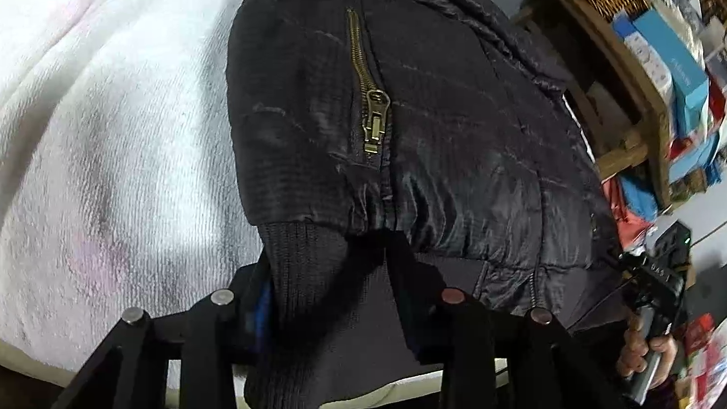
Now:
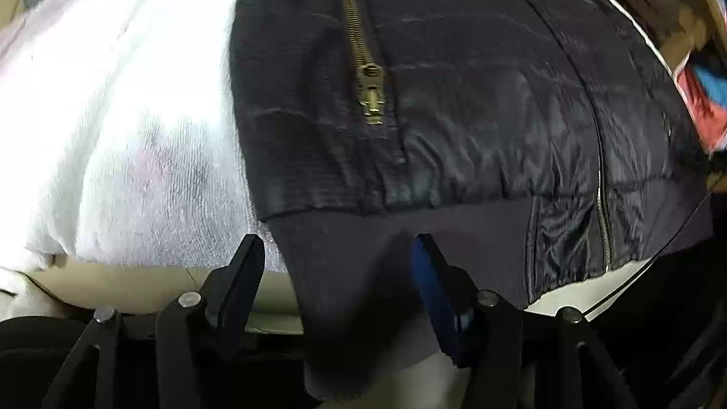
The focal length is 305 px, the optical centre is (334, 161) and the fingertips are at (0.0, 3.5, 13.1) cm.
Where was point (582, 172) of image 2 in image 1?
[526, 249]
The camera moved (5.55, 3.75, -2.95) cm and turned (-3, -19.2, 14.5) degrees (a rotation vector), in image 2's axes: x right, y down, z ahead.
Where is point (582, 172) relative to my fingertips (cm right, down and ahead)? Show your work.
Same point in image 1: (526, 249)
Lens distortion: too large to triangulate
Depth by eye ≈ 14.1 cm
Right of the camera ≈ 15.2 cm
Down from the camera ≈ 0.7 cm
Offset = (right, down, depth) - fingertips = (15.2, 0.7, 14.1) - (0.0, 3.5, 13.1) = (15.2, -2.8, 1.0) cm
Between the fingers? no
